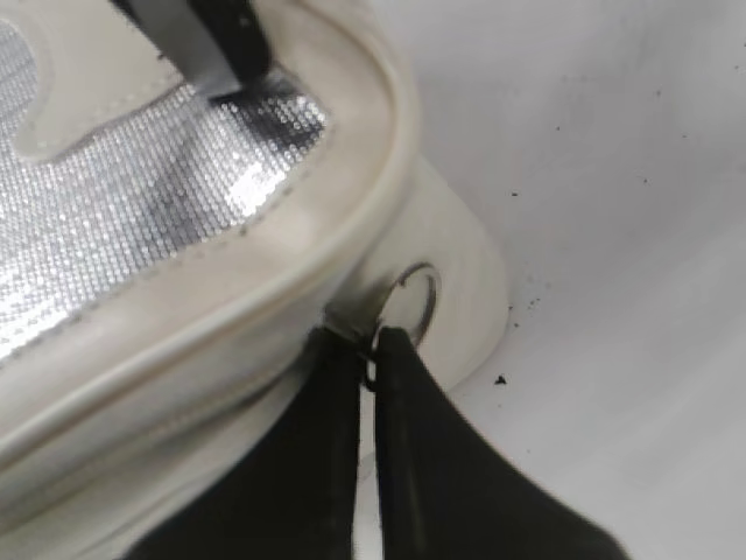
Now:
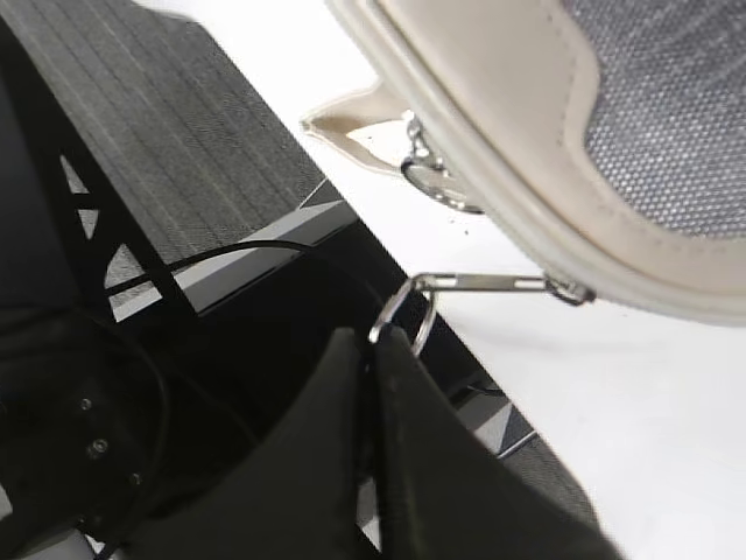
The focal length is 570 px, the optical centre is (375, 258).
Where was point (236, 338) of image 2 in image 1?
out of view
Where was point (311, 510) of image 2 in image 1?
on the gripper
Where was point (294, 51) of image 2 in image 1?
out of view
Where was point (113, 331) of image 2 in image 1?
out of view
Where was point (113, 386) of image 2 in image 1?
out of view
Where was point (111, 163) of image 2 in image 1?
out of view
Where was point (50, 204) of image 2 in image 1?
out of view
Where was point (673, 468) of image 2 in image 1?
out of view
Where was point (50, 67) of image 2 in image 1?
out of view
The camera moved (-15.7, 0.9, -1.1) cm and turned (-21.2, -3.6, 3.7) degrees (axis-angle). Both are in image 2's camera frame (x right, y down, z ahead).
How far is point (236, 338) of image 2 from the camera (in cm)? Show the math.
Same point in image 1: out of view, so can't triangulate
Depth: about 56.4 cm
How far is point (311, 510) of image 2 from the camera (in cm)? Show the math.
Same point in image 1: it moves with the camera, so can't triangulate
Depth: about 6.3 cm
